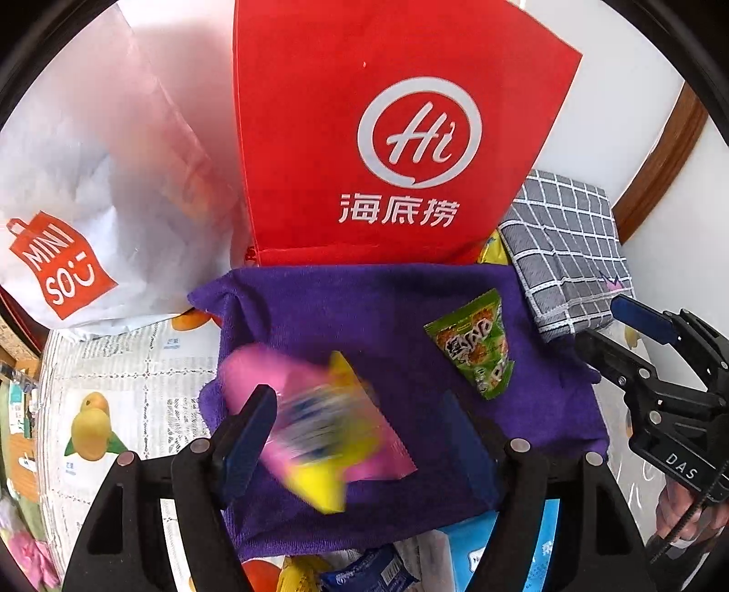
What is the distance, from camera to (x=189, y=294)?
196 mm

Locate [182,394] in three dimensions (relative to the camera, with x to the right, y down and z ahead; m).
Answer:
(-0.139, 0.062, 0.184)

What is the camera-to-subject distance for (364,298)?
244mm

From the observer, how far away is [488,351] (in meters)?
0.202

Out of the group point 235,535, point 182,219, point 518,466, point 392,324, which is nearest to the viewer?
point 518,466

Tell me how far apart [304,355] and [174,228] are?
0.138 metres

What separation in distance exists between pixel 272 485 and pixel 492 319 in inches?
7.91

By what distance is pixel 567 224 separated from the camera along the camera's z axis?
0.308 m

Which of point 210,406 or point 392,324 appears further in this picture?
point 392,324

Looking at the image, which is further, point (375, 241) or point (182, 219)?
point (375, 241)

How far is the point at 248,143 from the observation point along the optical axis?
13.0 centimetres

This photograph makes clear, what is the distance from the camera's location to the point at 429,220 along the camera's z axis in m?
0.213

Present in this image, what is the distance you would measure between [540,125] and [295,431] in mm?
264

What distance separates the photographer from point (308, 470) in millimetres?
131

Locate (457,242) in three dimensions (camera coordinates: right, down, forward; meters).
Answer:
(0.090, -0.068, 0.241)

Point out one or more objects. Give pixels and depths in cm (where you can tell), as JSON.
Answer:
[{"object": "purple terry cloth", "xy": [364, 313], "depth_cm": 24.2}, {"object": "white plastic bag", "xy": [91, 181]}, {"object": "red paper carrier bag", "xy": [387, 136], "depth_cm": 14.4}]

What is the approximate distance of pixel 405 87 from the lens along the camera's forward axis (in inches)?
4.53

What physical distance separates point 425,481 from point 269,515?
0.110 metres
